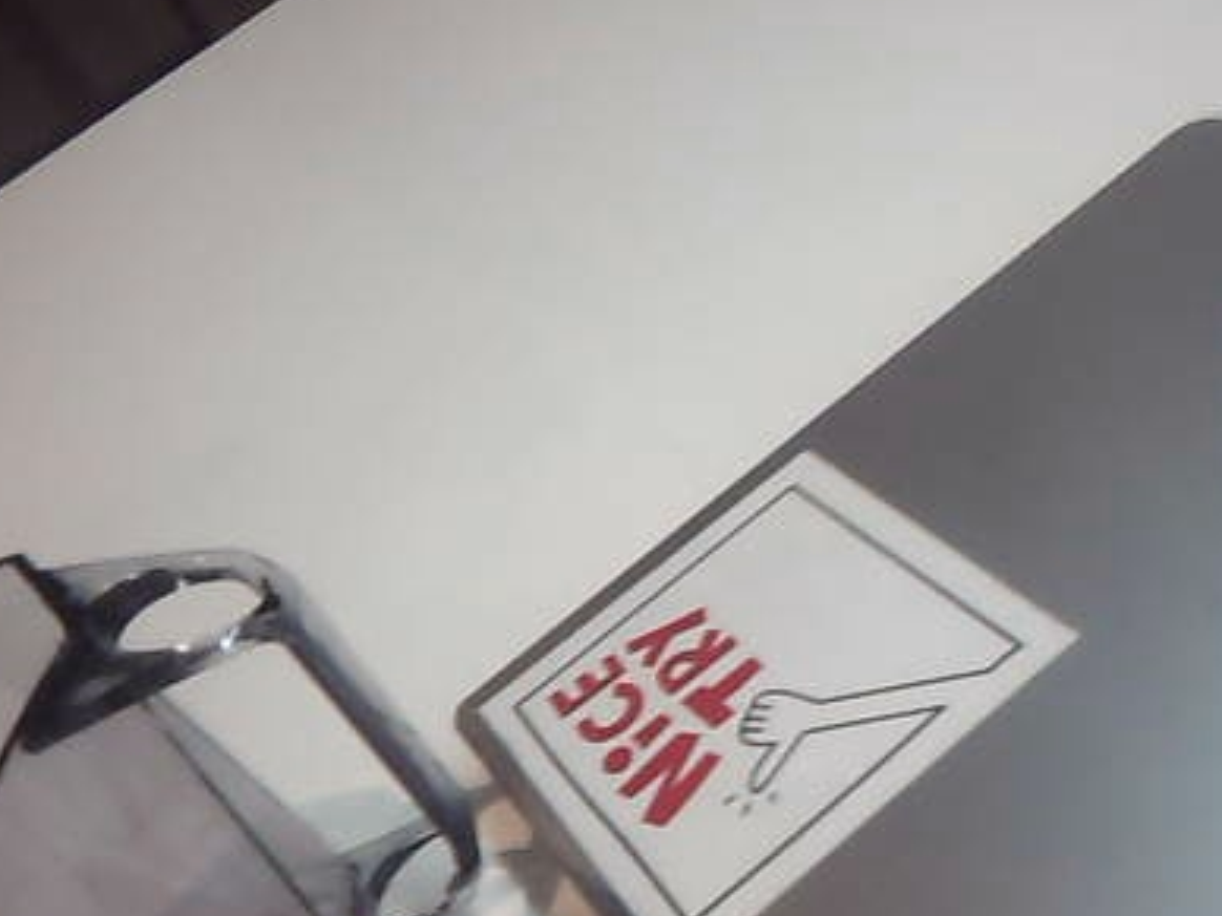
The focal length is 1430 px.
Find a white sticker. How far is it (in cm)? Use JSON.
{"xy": [763, 703], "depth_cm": 27.1}
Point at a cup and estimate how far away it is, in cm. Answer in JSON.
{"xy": [121, 908], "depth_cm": 22.7}
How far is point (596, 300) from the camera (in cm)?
43.9
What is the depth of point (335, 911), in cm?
26.5
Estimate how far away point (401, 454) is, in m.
0.42
